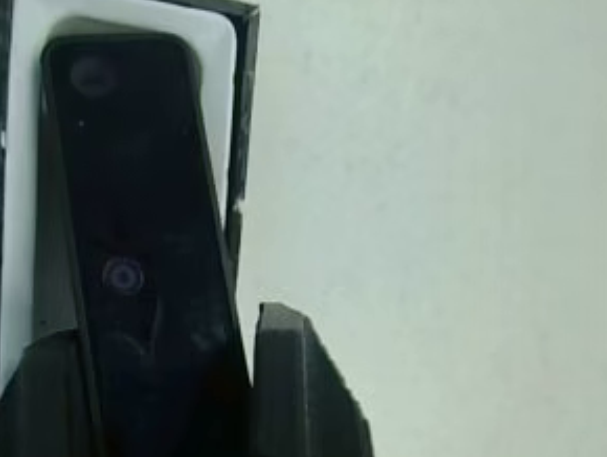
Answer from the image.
Ranking the spot at pixel <187, 91> and the spot at pixel <526, 139> by distance from the camera, which comes out farther? spot at pixel <526, 139>
Ranking the spot at pixel <128, 265> and the spot at pixel <396, 317> by distance from the camera, which comes out farther? spot at pixel <396, 317>
Ranking the spot at pixel <543, 120> and the spot at pixel <340, 175> by distance from the camera, which comes out farther? spot at pixel <543, 120>
camera to the spot at pixel <342, 365> distance pls
In centimetres, please. A rough figure will do. Just the number. 16
Could you tell me how far apart the spot at pixel <187, 91> and the spot at pixel <342, 365> really are (centimetres)? A rough figure will do. Just the number. 8
